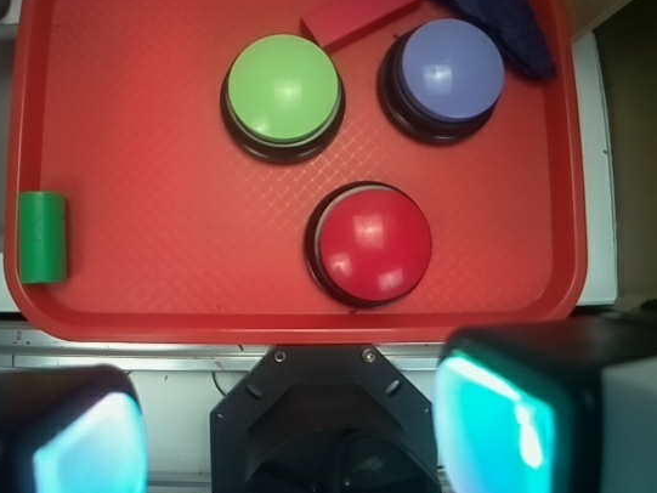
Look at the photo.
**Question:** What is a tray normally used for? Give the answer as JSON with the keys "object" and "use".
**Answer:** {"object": "tray", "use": "holding and carrying items"}

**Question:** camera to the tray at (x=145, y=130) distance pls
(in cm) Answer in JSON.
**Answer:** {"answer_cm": 27.6}

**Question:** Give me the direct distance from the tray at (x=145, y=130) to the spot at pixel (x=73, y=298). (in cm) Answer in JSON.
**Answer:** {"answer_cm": 13.0}

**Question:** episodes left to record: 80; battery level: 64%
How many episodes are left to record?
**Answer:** There are 80 episodes left to record.

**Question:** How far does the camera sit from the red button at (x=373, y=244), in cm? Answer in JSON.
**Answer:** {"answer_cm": 25.0}

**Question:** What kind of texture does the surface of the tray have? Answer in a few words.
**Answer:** A fine embossed diamond pattern

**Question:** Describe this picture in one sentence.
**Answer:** A red tray holds three round push buttons in green, blue and red, along with a green cylinder, a red block and a dark blue cloth, with parts of a gripper at the bottom of the view.

